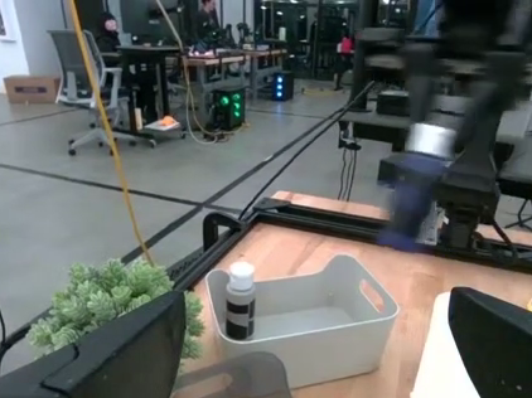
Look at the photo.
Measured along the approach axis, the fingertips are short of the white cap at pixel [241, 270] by 31.6 cm.
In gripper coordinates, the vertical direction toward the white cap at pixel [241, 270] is down.
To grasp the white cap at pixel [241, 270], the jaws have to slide left.
